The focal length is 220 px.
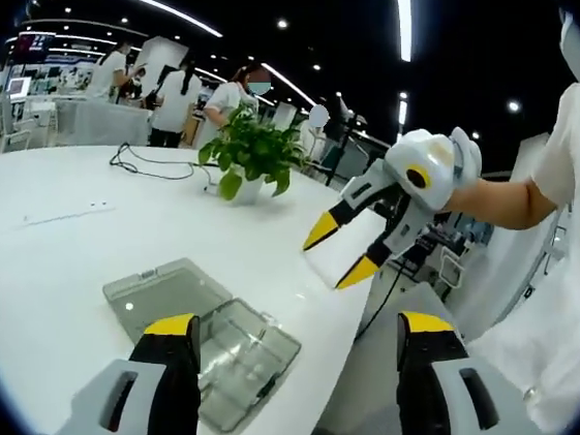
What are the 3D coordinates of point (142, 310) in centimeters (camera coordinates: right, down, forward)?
(-18.8, 11.6, 21.0)

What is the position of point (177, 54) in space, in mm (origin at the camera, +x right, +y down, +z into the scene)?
(-2746, -3942, 3607)

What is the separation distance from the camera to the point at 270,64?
4.255m

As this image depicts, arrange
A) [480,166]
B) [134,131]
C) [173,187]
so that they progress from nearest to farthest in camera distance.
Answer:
[480,166] < [173,187] < [134,131]

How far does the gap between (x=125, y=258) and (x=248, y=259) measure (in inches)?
10.23

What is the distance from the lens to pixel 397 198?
0.222 metres

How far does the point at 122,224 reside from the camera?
36.1cm

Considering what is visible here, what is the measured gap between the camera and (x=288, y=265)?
1.679 feet

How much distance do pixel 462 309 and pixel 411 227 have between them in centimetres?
235.5

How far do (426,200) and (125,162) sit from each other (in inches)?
35.45

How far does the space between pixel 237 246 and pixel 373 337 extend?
350mm

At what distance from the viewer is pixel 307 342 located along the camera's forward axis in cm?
31.1

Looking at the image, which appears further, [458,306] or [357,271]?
[458,306]

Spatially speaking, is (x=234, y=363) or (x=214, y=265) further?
(x=214, y=265)

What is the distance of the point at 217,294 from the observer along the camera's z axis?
0.969ft

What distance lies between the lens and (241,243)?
1.677 ft

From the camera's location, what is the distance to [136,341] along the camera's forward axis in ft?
0.535

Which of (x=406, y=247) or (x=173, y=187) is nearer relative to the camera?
(x=406, y=247)

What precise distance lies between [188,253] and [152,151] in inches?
31.12

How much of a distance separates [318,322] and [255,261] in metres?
0.191

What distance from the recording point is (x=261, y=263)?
1.532 ft

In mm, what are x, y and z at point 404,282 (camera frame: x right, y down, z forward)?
(1461, 829, 2415)

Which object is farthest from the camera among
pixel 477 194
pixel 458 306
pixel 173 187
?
pixel 458 306
